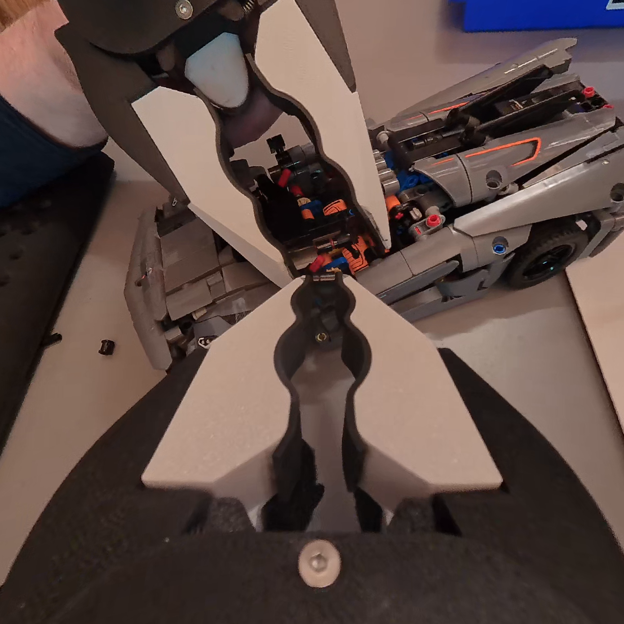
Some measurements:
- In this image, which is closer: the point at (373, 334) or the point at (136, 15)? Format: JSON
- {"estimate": "point at (373, 334)"}
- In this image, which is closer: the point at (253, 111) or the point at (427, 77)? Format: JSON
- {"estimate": "point at (253, 111)"}
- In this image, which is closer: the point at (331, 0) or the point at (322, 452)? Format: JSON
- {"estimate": "point at (331, 0)"}
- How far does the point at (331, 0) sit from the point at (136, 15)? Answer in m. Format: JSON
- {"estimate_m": 0.07}
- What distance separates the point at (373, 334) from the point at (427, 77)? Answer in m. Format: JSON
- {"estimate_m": 0.32}
